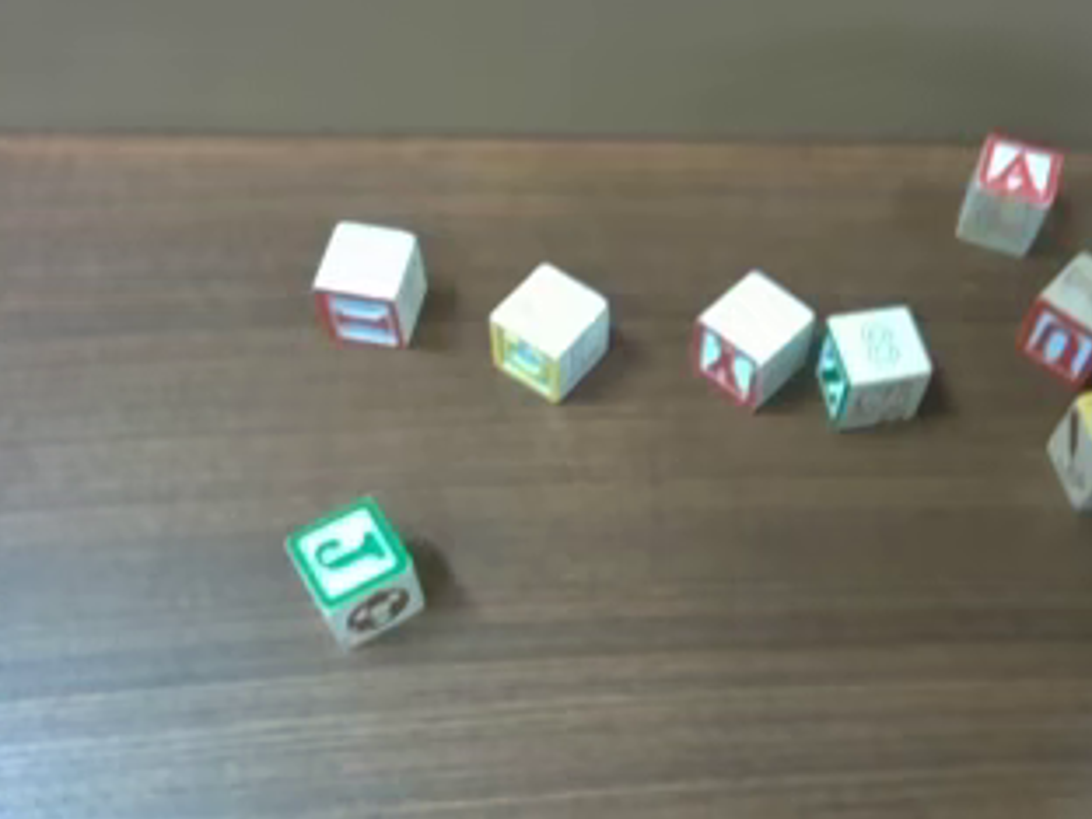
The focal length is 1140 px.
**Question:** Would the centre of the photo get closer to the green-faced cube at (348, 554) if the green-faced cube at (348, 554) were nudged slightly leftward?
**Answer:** No.

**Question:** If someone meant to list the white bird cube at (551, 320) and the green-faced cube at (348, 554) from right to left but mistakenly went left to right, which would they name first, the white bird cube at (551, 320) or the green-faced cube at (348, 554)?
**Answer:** The green-faced cube.

